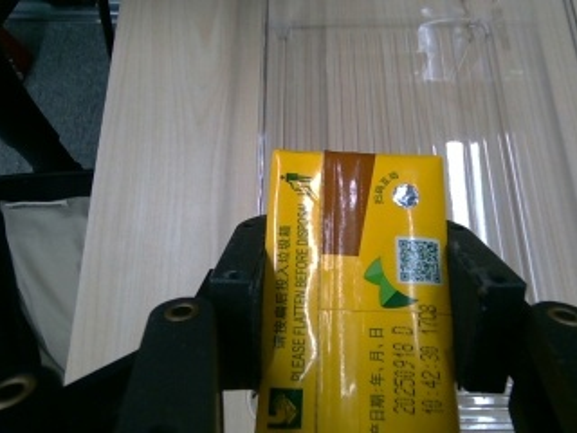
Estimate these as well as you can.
**Depth to the spot at [269, 390], please. Measure in cm.**
Approx. 6.7 centimetres

**I'm wondering how far the spot at [83, 235] is from the spot at [428, 365]. Measure in cm.**
Approx. 34.0 centimetres

**So how far is the spot at [163, 65] from the spot at [357, 71], in cm?**
Approx. 14.1 centimetres

**How far from the camera would you say the spot at [163, 65] is, in cm?**
Approx. 28.8 centimetres

**need distance the spot at [283, 240] to the spot at [330, 78]
Measure in cm.**
Approx. 22.9 centimetres

**Verify: the spot at [357, 71] has smaller depth from the camera than the spot at [283, 240]. Return a boolean.**
False

